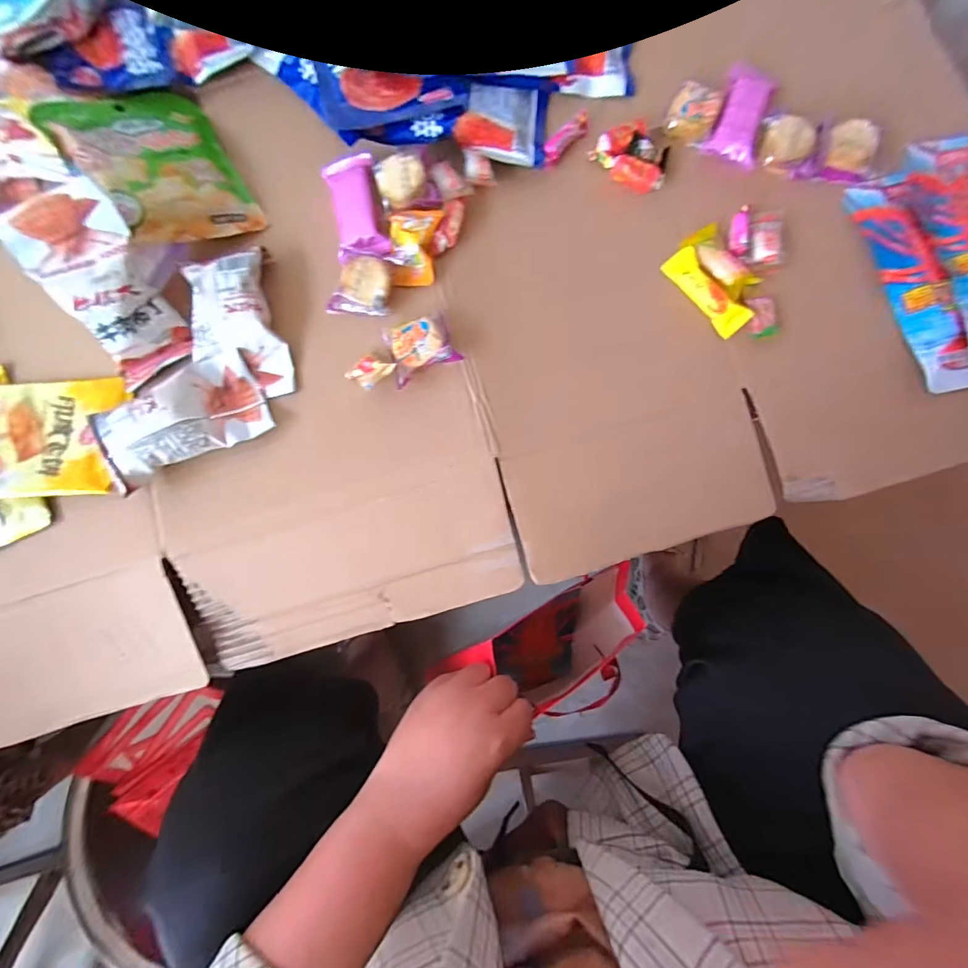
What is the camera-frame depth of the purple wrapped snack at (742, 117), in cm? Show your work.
Edges: (759, 72), (725, 161)
True size across the line of sight ≈ 8.6 cm
Size in the image = √((759 − 725)² + (161 − 72)²) = 95 px
Focal length ≈ 430 px
Depth = focal length × true size / size in the image = 430 × 8.6 / 95 = 38.9 cm
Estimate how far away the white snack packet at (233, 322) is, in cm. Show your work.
Edges: (229, 254), (269, 399)
True size across the line of sight ≈ 12.4 cm
Size in the image = √((269 − 229)² + (399 − 254)²) = 150 px
Depth = focal length × true size / size in the image = 430 × 12.4 / 150 = 35.5 cm
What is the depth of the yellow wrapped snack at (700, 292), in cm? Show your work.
Edges: (672, 254), (741, 330)
True size across the line of sight ≈ 8.8 cm
Size in the image = √((741 − 672)² + (330 − 254)²) = 103 px
Depth = focal length × true size / size in the image = 430 × 8.8 / 103 = 36.7 cm
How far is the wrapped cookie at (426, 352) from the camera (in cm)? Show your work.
Edges: (397, 383), (460, 354)
True size across the line of sight ≈ 5.8 cm
Size in the image = √((460 − 397)² + (383 − 354)²) = 69 px
Depth = focal length × true size / size in the image = 430 × 5.8 / 69 = 36.1 cm
